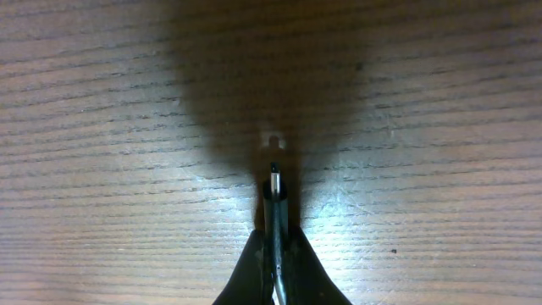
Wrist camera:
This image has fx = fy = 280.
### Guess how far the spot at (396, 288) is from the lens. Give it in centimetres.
11.2 centimetres

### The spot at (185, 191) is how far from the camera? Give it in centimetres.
8.6 centimetres

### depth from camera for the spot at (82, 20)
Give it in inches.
2.3 inches

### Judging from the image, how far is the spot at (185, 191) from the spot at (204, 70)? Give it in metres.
0.040 metres

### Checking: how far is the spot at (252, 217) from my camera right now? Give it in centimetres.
9.1 centimetres

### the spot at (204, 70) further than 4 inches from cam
no

